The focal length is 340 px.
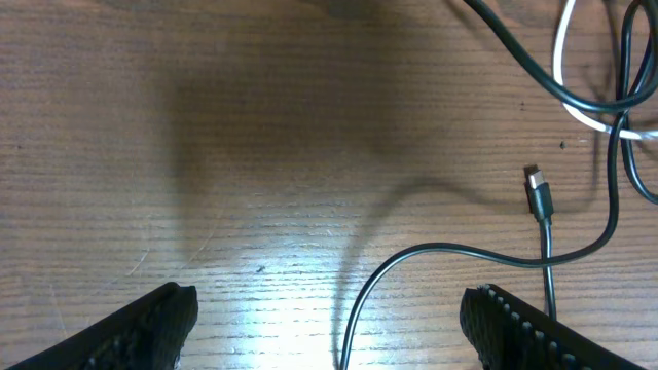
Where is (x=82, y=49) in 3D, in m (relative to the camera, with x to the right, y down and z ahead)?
(-0.096, -0.052, 0.127)

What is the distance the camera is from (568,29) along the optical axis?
0.512 ft

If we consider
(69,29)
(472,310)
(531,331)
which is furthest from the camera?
(69,29)

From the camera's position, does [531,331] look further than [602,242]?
No

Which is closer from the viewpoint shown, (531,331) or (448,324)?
(531,331)

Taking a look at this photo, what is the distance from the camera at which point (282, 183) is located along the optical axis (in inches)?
5.69

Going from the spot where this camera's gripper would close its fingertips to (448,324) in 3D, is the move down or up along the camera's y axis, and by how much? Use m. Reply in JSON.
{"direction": "down", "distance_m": 0.035}

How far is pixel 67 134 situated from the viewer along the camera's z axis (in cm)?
13.0

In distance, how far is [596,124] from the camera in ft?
0.538

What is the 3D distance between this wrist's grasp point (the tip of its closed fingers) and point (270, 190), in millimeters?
63

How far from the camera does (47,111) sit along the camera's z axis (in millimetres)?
128

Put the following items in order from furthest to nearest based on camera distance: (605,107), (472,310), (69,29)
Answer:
(605,107) → (69,29) → (472,310)

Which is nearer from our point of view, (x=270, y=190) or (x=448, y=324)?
(x=270, y=190)

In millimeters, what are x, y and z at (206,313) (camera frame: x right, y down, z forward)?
(-55, 56, 146)

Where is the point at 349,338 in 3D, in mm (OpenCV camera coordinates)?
(8, 71, 155)

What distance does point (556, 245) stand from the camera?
0.556 feet

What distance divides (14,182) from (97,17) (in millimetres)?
71

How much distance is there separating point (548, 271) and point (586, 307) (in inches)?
1.35

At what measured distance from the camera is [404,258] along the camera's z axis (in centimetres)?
15.7

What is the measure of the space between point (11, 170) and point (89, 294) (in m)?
0.057

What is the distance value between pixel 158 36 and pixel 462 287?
0.573ft

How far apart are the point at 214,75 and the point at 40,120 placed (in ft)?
0.224

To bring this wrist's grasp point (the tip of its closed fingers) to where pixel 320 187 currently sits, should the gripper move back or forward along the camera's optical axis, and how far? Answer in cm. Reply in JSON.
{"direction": "forward", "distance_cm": 5.2}

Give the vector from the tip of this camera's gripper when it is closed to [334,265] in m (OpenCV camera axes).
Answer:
(0.002, 0.003, 0.057)

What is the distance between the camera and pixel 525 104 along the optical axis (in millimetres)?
158

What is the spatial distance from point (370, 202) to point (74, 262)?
12.6cm

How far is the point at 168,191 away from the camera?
0.452ft
